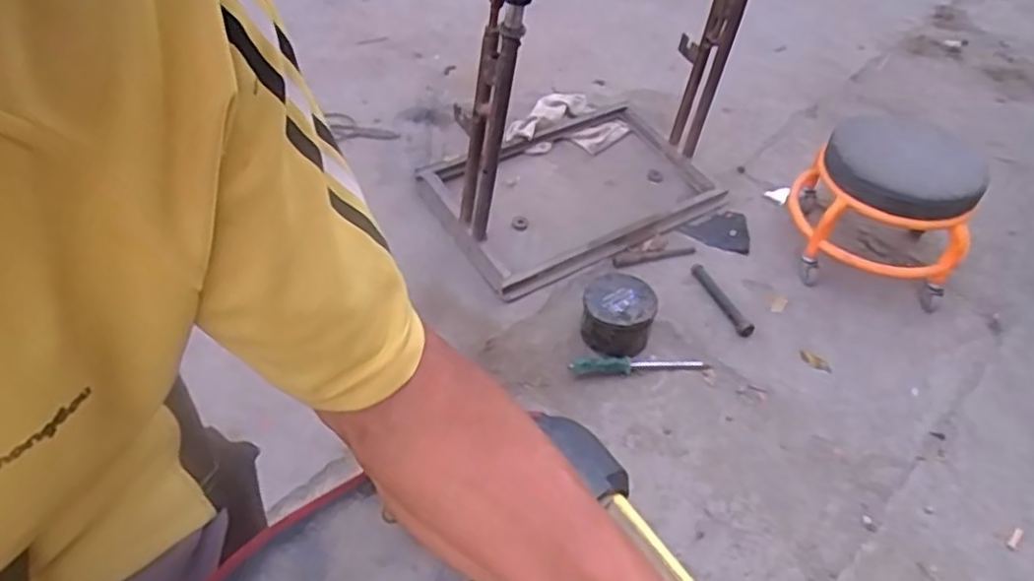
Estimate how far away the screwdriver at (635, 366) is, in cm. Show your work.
Edge pixels: (568, 366), (708, 363)
Real size across the line of sight ≈ 24.0 cm
Size in the image = √((708 − 568)² + (366 − 363)²) = 140 px
Focal length ≈ 730 px
Distance from the camera = focal length × real size / size in the image = 730 × 24.0 / 140 = 125.1 cm
